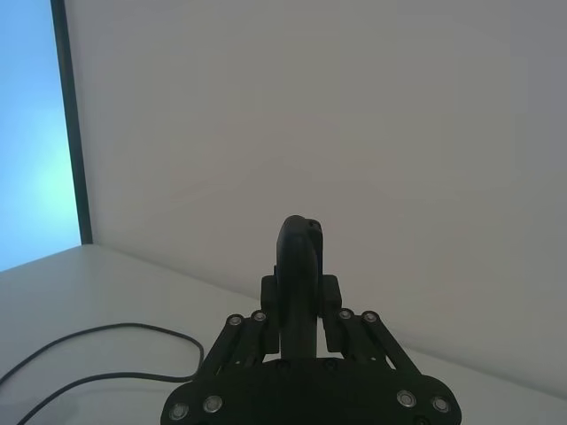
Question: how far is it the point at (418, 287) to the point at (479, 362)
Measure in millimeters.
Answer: 123 mm

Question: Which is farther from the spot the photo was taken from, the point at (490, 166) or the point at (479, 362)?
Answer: the point at (479, 362)

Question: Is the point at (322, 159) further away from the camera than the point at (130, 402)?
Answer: yes

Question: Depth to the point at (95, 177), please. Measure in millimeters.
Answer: 729 mm

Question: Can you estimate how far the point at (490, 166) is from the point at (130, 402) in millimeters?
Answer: 476 mm

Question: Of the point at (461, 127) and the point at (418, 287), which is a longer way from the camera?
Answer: the point at (418, 287)

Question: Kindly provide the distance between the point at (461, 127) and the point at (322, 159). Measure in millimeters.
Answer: 174 mm

